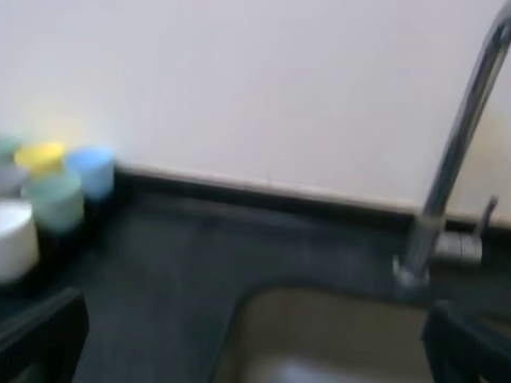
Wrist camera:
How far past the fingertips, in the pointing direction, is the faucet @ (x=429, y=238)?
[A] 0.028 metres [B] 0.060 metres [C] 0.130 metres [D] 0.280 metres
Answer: [D]
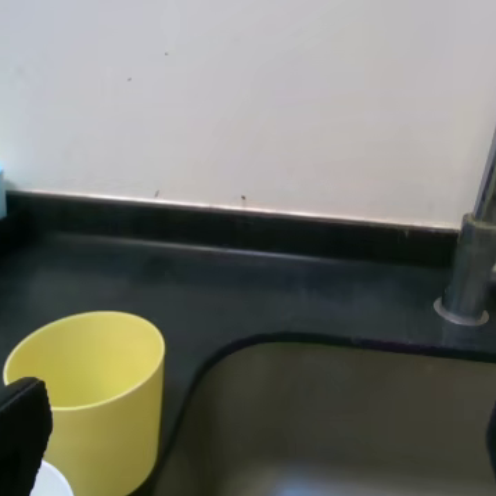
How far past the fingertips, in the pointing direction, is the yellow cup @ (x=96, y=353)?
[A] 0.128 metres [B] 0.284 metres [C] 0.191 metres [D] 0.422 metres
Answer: [A]
